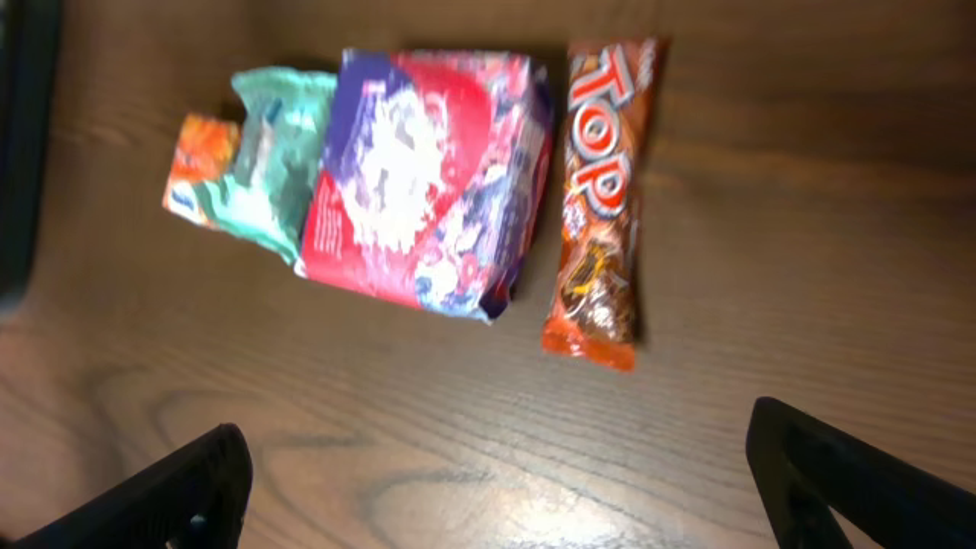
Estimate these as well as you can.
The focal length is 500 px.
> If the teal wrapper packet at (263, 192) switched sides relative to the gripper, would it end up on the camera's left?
no
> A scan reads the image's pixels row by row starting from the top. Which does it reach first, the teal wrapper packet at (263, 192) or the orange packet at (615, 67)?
the orange packet
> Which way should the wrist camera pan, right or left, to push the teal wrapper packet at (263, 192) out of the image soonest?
right
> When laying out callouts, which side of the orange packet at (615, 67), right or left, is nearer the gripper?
left
